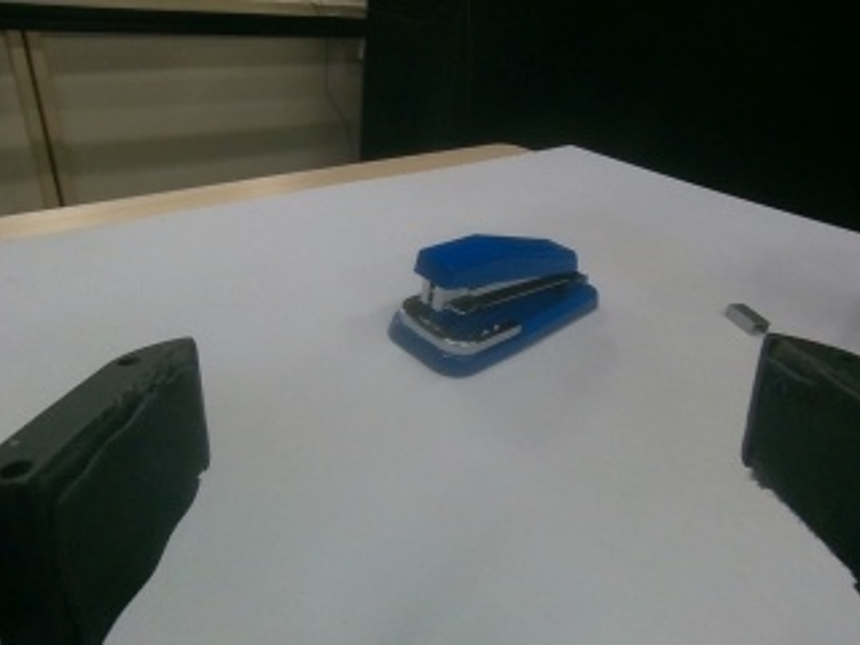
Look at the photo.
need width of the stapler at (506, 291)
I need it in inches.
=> 2.5 in.
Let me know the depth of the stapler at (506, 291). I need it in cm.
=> 31.7 cm.
